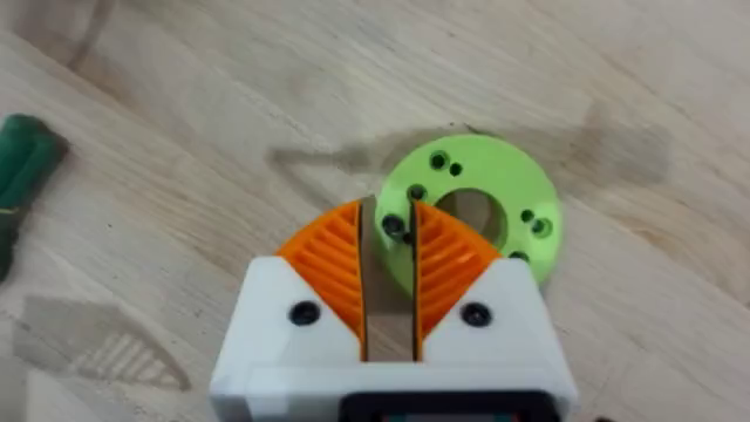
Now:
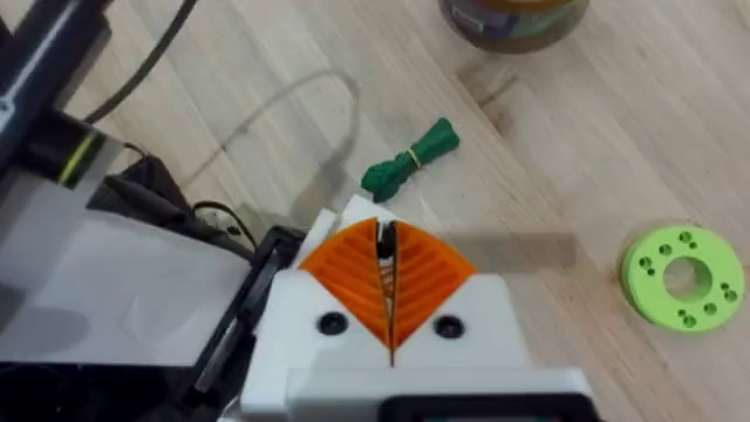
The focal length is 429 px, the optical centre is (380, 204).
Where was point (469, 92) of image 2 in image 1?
[46, 52]
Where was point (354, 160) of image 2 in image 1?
out of view
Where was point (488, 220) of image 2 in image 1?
[155, 248]
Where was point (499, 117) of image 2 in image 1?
[104, 74]
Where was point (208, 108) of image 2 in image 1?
out of view
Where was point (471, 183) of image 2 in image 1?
[108, 198]
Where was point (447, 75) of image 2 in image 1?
[1, 39]
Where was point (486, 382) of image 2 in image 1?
on the gripper
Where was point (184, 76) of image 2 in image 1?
out of view
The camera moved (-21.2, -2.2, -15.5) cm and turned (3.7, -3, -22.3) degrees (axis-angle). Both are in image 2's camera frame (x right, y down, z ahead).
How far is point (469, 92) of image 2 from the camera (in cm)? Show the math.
Match in image 1: (46, 52)
Lens distortion: small
Corrected for the turn = (46, 52) rotated by (-3.7, 3, 22.3) degrees = (160, -17)
Disparity in x = 160 - 469 = -309 px
Pixels from centre = 160 - 380 = -220 px
Depth = (focal length × move right - pixels from centre × move ahead) / disparity = (429 × (-21.2) - (-220) × (-15.5)) / (-309) = (-9094.8 - 3410) / (-309) = -12504.8 / (-309) = 40.5 cm
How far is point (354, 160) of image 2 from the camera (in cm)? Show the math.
Match in image 1: out of view, so can't triangulate
Depth by eye ≈ 41.2 cm
